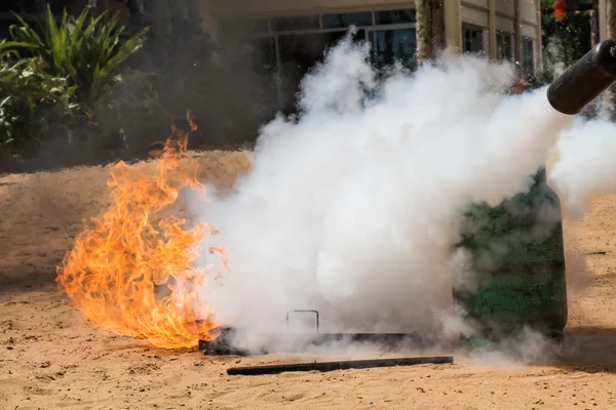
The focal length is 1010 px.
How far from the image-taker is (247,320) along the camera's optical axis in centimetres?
793

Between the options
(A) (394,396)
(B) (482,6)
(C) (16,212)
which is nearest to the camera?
(A) (394,396)

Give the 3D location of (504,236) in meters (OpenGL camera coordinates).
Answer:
(1.33, -0.21, -6.81)

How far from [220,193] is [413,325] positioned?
639cm

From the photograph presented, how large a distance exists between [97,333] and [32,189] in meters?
6.57

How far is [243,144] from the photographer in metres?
17.8

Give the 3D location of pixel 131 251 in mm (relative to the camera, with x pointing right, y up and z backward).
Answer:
(-1546, -410, -8844)

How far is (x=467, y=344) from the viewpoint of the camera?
6914 mm

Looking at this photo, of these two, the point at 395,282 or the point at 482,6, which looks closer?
the point at 395,282

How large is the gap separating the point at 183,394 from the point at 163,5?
51.2 ft

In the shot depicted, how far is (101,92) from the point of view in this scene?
1661 centimetres

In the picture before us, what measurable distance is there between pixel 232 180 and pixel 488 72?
718cm

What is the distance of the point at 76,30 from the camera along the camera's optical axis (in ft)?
54.6

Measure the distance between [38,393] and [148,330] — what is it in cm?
150

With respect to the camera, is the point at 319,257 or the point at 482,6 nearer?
the point at 319,257

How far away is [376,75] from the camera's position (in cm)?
1472

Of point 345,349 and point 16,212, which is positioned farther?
point 16,212

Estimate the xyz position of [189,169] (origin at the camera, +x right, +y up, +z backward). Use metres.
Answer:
(-1.77, 0.53, -15.05)

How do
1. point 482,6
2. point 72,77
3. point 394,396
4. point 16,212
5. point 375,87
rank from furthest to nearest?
point 482,6 > point 72,77 > point 16,212 > point 375,87 > point 394,396

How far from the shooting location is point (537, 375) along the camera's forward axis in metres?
6.23

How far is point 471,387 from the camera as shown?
597 centimetres

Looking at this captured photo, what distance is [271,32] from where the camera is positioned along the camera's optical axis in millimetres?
22984

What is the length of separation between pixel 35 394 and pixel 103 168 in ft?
30.5
